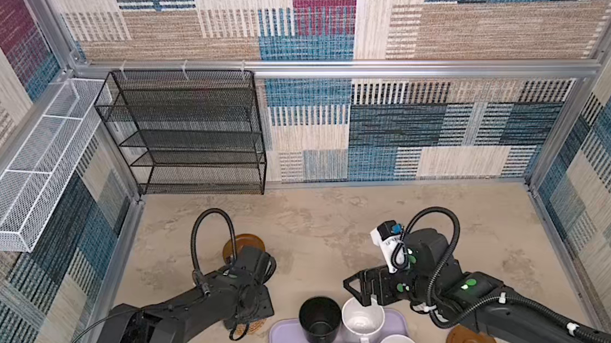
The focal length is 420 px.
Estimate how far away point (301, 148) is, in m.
1.177
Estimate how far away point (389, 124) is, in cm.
112.1
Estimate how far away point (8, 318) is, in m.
0.764
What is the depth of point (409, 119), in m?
1.107
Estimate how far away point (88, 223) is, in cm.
102.8
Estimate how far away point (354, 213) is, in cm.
116.2
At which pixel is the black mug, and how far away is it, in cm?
(319, 316), 89.3 cm
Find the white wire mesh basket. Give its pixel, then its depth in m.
(12, 215), 0.714 m
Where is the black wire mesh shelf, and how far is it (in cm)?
(178, 131), 112.1 cm
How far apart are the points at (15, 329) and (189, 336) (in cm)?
45.0
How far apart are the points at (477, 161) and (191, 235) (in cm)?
84.7
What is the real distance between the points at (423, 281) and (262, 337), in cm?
41.6
